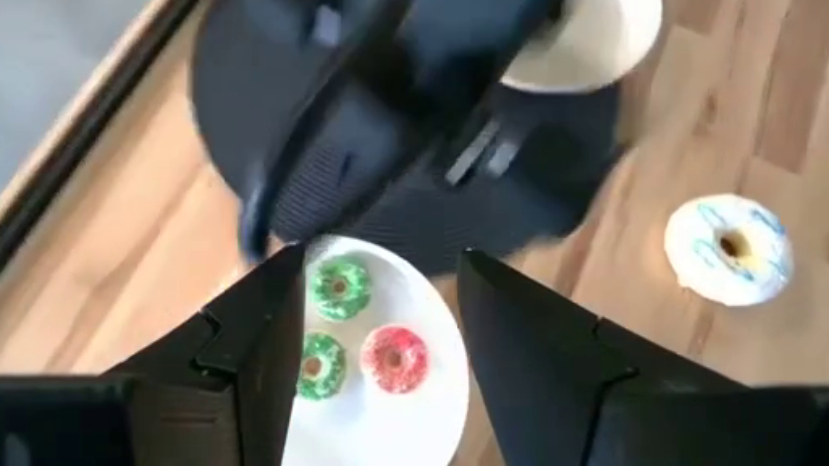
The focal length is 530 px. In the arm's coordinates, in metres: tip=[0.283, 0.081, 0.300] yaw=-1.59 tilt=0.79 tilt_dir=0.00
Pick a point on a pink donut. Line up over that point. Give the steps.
Pink donut: at (393, 356)
Where the gripper would land: (368, 385)
Offset right in the image ≈ 0.018 m
Offset up in the image ≈ 0.018 m
Image right, in the arm's axes = (cos(yaw), sin(yaw)) = (cos(-1.59), sin(-1.59)) = (-0.019, -1.000)
Image up, in the arm's axes = (-sin(yaw), cos(yaw)) = (1.000, -0.019)
Move = offset right × image right + offset up × image up = 0.018 × (-0.019, -1.000) + 0.018 × (1.000, -0.019) = (0.018, -0.018) m
New position = tip + move = (0.283, 0.081) + (0.018, -0.018) = (0.301, 0.063) m
Length of the move = √(0.018² + (-0.018)²) = 0.025 m
Lined up to begin with (within 0.02 m)? 0.025 ≥ 0.02, so no
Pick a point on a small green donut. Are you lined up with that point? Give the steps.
Small green donut: at (320, 379)
Where the gripper would land: (368, 385)
Offset right in the image ≈ -0.034 m
Offset up in the image ≈ 0.002 m
Image right, in the arm's axes = (cos(yaw), sin(yaw)) = (cos(-1.59), sin(-1.59)) = (-0.019, -1.000)
Image up, in the arm's axes = (-sin(yaw), cos(yaw)) = (1.000, -0.019)
Move = offset right × image right + offset up × image up = -0.034 × (-0.019, -1.000) + 0.002 × (1.000, -0.019) = (0.003, 0.034) m
New position = tip + move = (0.283, 0.081) + (0.003, 0.034) = (0.286, 0.115) m
Length of the move = √(0.003² + 0.034²) = 0.034 m
Lined up (within 0.02 m)? 0.034 ≥ 0.02, so no
